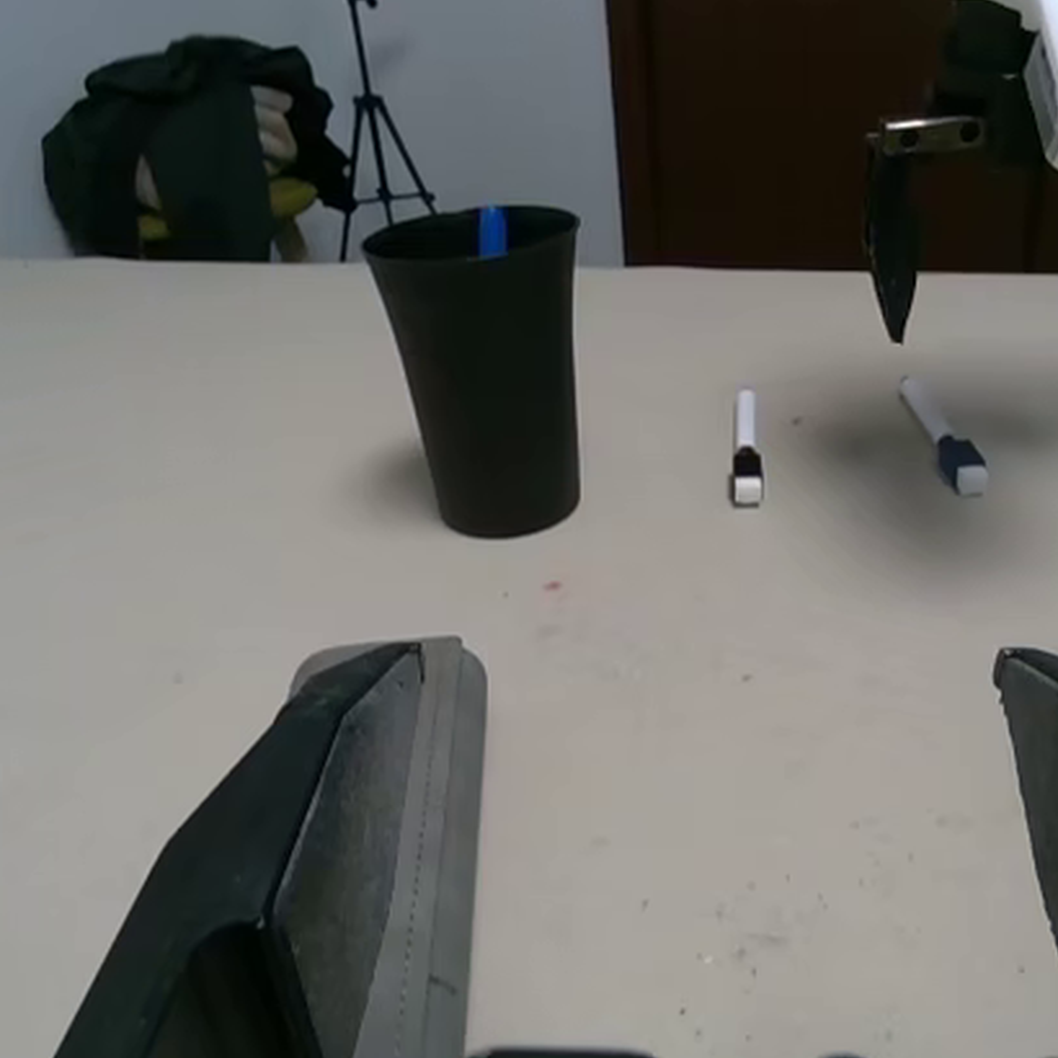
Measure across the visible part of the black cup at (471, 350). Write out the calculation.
True size ≈ 13.2 cm
Endpoints: (470, 213), (474, 535)
Size in pixels = sqrt((474 - 470)^2 + (535 - 213)^2) = 322 px
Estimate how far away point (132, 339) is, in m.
0.702
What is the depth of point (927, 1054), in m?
0.210
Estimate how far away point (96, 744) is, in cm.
32.2
